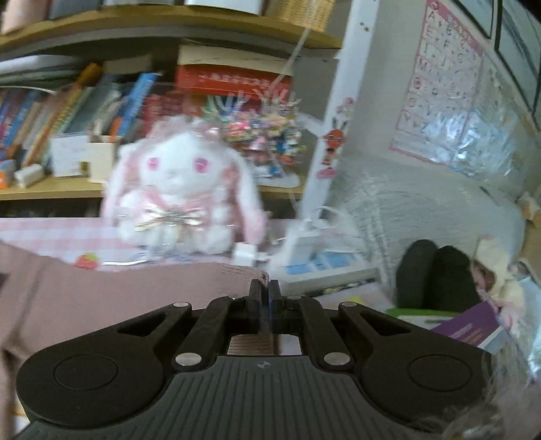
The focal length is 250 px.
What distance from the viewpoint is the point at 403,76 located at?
657 millimetres

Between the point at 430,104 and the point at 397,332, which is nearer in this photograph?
the point at 397,332

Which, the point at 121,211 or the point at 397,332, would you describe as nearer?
the point at 397,332

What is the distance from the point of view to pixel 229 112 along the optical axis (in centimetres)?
39.0

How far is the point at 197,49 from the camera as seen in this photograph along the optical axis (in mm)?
330

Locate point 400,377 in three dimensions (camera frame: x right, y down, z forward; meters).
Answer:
(0.032, 0.035, 0.044)

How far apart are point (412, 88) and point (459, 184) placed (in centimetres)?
61.1

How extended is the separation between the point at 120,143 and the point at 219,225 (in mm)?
228

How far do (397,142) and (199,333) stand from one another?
95.9 cm

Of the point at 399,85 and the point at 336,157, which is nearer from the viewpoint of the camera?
the point at 336,157

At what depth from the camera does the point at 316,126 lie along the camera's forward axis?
409 millimetres

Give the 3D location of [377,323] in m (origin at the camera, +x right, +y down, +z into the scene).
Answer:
(0.038, 0.032, 0.073)

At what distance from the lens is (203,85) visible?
37.5cm

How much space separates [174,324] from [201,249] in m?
0.251

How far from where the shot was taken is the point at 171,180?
0.931 ft

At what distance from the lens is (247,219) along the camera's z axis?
1.051ft

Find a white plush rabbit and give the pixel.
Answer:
(180, 199)

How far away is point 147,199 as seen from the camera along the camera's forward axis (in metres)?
0.292

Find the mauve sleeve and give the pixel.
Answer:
[134, 291]
